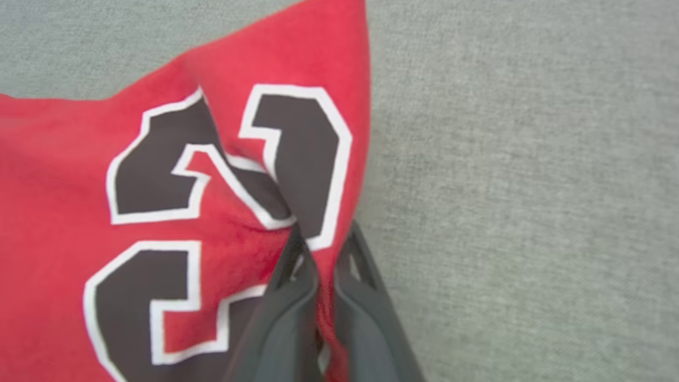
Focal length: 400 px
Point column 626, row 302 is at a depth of 4.4 inches.
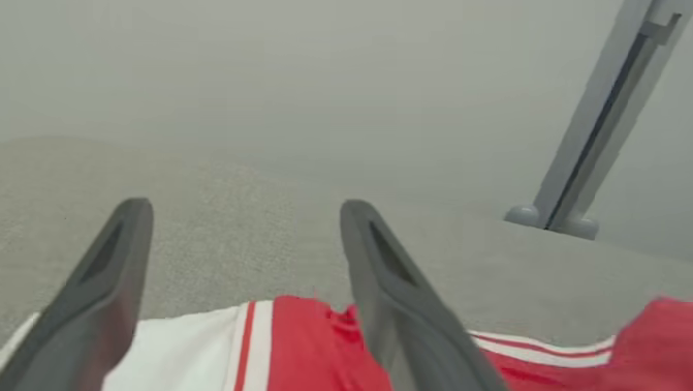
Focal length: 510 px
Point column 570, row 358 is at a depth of 11.3 inches.
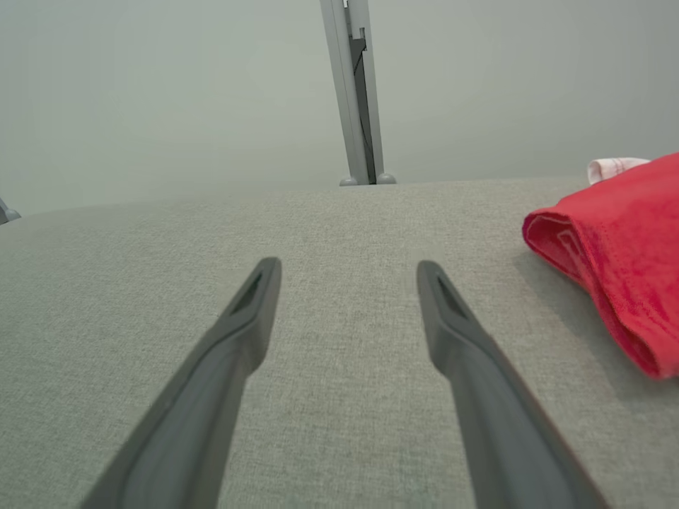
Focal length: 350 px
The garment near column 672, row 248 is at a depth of 6.1 inches.
